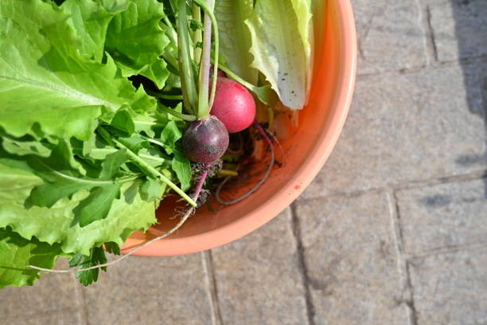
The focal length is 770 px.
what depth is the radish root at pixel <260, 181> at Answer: Maybe 0.549 meters.
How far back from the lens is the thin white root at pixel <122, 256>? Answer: That's 0.484 meters.
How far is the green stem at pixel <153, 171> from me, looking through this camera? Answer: The green stem at pixel <153, 171> sits about 0.480 meters away.
